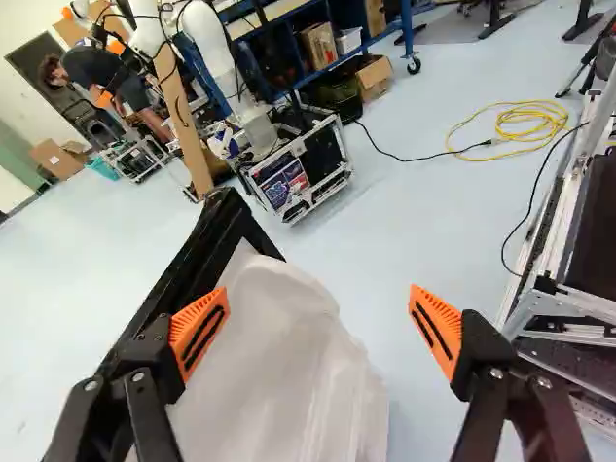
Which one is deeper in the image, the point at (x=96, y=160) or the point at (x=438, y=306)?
point at (x=96, y=160)
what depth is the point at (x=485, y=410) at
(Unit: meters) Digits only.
0.08
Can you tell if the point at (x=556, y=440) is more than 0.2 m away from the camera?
no
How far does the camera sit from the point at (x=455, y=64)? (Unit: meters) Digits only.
2.09
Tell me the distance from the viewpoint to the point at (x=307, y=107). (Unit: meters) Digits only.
1.35
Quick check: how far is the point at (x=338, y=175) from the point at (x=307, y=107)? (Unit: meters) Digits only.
0.42
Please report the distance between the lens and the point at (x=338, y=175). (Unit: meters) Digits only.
1.38
